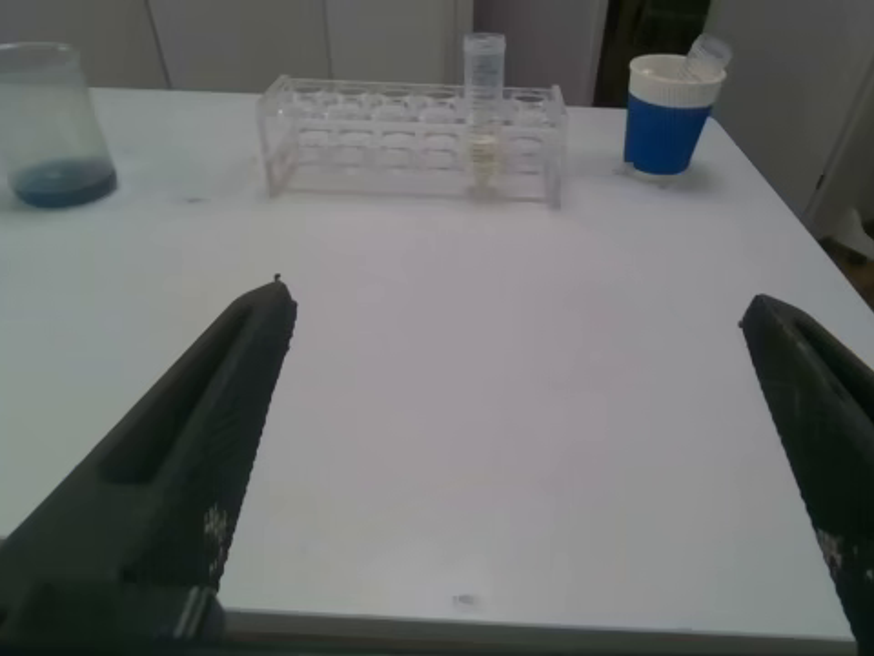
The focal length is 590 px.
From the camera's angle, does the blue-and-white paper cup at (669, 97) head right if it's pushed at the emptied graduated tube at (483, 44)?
no
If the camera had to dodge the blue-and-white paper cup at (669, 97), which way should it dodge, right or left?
left
